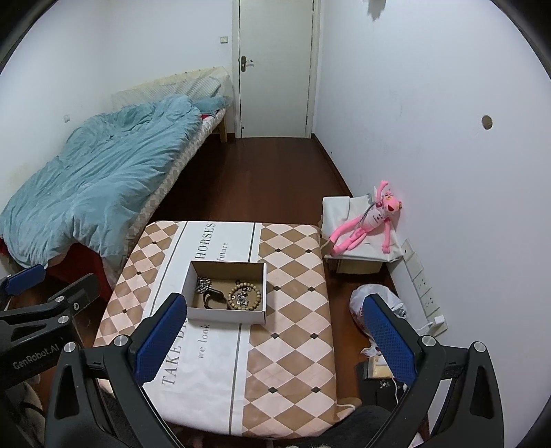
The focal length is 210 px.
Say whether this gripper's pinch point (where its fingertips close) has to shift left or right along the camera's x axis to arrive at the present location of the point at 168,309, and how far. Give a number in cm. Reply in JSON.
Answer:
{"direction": "left", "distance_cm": 5.2}

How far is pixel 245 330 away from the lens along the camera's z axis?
1.385 feet

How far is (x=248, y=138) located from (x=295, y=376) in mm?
2561

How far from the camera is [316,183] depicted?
168.0 cm

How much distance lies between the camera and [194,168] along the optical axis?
1.86 meters

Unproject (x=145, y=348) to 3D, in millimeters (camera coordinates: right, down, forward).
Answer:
(-51, 45, 63)

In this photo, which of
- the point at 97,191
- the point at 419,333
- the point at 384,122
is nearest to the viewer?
the point at 97,191

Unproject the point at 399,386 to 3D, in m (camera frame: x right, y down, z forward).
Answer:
(0.522, 0.632, 0.593)

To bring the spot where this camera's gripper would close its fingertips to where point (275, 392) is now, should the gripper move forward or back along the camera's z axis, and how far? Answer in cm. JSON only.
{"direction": "forward", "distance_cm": 19.7}

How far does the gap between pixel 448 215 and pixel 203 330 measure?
2.686 feet

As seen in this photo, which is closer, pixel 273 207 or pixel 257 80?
pixel 273 207

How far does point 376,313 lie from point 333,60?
6.886 ft

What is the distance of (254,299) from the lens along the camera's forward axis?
0.48 m

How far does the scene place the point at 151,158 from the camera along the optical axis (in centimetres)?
79.2

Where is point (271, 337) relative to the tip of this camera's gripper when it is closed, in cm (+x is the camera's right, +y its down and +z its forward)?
(-0.6, 18.2, 28.3)

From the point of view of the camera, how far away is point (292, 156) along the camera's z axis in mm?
2036

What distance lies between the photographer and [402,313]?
706 mm

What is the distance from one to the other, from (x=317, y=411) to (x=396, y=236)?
84.4cm

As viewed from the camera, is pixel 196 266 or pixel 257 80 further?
pixel 257 80

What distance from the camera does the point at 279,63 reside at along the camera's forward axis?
177.0 centimetres

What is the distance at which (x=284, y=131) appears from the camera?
2.40 meters

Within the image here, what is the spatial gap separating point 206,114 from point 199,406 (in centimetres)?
199.0

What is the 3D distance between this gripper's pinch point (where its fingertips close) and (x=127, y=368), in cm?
9.6

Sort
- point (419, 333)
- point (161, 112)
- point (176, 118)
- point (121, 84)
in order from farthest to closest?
1. point (121, 84)
2. point (161, 112)
3. point (176, 118)
4. point (419, 333)

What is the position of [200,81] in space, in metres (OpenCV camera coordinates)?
(-0.795, -1.652, 1.755)

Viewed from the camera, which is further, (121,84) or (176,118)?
(121,84)

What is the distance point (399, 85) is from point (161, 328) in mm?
1139
